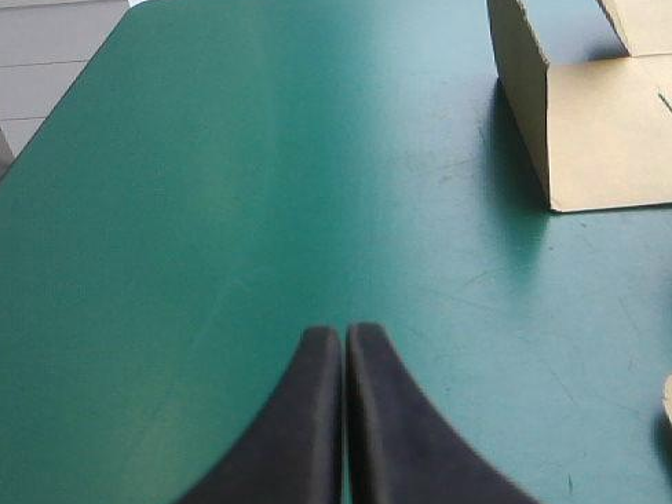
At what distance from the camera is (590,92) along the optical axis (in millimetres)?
506

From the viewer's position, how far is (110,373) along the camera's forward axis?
0.351m

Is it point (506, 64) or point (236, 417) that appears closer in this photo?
point (236, 417)

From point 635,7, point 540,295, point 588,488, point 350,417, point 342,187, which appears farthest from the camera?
point 635,7

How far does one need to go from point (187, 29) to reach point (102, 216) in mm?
291

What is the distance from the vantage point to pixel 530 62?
0.412m

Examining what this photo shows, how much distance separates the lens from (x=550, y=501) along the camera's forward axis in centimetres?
28.1

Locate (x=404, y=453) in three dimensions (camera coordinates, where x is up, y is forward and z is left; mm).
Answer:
(-23, 79, -8)

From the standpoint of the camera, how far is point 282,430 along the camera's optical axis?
0.085 m

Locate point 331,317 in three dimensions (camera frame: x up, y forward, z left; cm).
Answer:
(-3.4, 36.4, 0.3)

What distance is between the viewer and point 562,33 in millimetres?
580

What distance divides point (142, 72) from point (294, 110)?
166mm

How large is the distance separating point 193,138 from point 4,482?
27.5 centimetres

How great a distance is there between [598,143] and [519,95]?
0.202 feet

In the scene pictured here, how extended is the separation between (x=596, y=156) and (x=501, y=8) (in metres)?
0.125

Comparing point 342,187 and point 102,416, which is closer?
point 102,416

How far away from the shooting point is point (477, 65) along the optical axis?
555 millimetres

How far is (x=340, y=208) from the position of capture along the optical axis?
432 mm

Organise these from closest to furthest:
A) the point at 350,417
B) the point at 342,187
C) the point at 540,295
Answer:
the point at 350,417 → the point at 540,295 → the point at 342,187

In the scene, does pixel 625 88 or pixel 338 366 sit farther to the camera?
pixel 625 88

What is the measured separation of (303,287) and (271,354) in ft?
0.157

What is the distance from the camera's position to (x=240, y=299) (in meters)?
0.381

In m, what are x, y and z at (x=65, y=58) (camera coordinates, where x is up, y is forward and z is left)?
(0.415, 1.438, 0.579)
